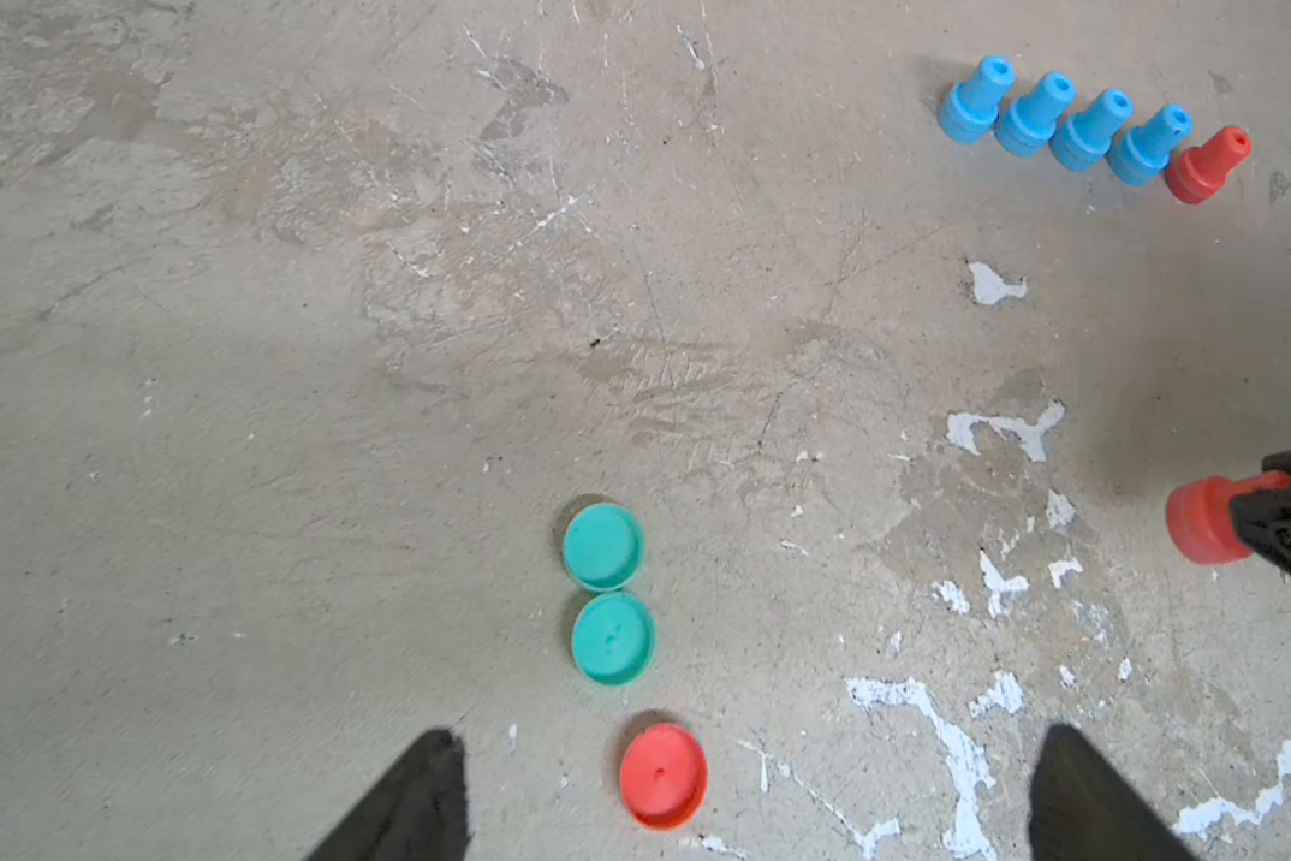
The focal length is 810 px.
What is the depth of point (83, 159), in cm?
27.3
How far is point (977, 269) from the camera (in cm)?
37.3
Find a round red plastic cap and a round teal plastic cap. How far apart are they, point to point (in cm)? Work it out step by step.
Round red plastic cap: at (667, 772), depth ≈ 24.6 cm
Round teal plastic cap: at (612, 637), depth ≈ 25.7 cm
Offset in the image plane ≈ 3.9 cm
Depth offset = 25.7 − 24.6 = 1.1 cm
Distance = √(offset in the image plane² + depth offset²) = √(3.9² + 1.1²) = 4.1 cm
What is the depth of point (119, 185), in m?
0.272
